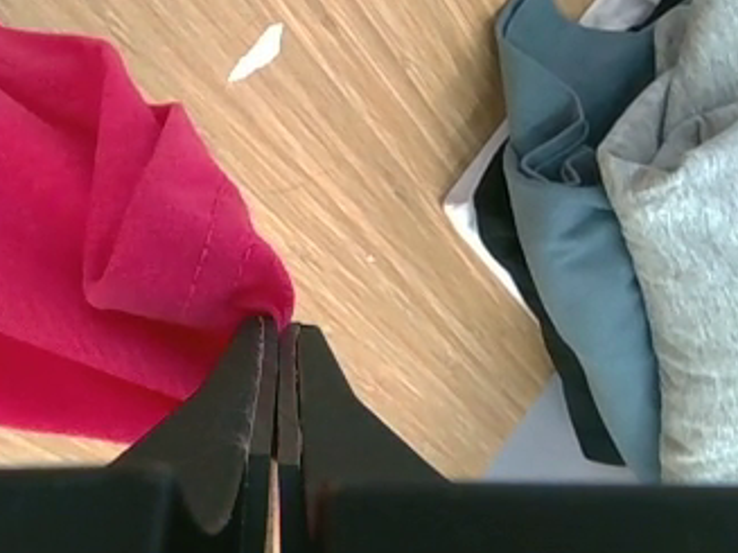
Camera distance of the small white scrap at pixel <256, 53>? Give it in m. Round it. I'd say 0.33 metres.
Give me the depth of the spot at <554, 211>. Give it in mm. I'd say 363 millimetres.
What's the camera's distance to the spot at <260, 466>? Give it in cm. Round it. Around 8 centimetres.
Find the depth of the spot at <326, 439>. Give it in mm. Around 90 millimetres.
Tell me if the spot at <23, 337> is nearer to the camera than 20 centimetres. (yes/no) yes
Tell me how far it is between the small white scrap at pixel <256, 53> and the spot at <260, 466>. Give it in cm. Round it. Somewhere around 27 centimetres.
